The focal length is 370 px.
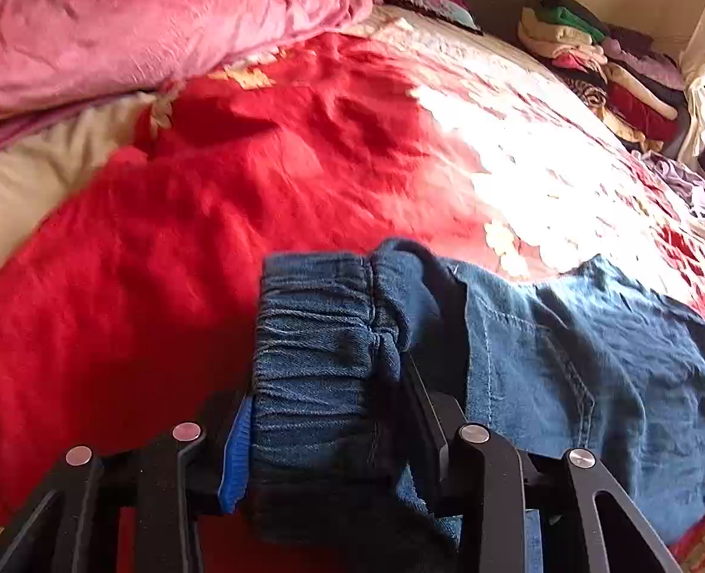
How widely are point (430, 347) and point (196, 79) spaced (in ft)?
0.924

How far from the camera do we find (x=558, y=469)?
68mm

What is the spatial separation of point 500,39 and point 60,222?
196.5cm

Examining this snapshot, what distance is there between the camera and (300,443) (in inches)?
3.91

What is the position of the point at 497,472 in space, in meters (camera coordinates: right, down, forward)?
(0.029, 0.037, 0.063)

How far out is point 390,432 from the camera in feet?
0.357

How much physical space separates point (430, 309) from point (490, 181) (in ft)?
0.697

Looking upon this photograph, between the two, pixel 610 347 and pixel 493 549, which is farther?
pixel 610 347

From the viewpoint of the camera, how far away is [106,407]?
12.4cm

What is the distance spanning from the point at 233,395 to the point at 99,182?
0.162 m

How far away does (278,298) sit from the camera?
0.396 ft

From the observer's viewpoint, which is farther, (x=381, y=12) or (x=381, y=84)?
(x=381, y=12)

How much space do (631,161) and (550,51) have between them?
1127mm

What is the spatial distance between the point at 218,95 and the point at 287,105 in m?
0.056

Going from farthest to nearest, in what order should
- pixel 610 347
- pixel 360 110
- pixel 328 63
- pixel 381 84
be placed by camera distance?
pixel 328 63 > pixel 381 84 > pixel 360 110 > pixel 610 347

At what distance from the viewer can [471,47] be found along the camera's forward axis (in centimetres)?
93.5

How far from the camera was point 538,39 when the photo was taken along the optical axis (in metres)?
1.364

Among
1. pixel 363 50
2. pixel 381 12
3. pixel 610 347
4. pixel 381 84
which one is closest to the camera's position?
pixel 610 347

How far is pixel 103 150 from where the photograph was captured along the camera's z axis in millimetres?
232

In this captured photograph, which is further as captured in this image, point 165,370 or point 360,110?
point 360,110

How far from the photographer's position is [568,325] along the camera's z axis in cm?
19.4

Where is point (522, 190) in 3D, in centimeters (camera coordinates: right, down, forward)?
(15.9, -8.8, 31.1)

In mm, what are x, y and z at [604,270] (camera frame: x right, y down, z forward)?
(210, -12, 255)
